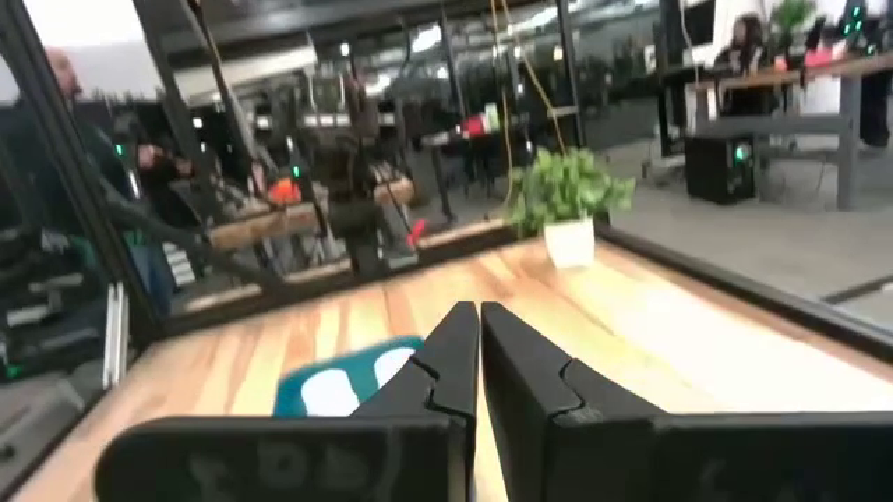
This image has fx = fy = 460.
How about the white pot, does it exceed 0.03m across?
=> Yes.
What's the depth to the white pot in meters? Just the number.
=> 0.608
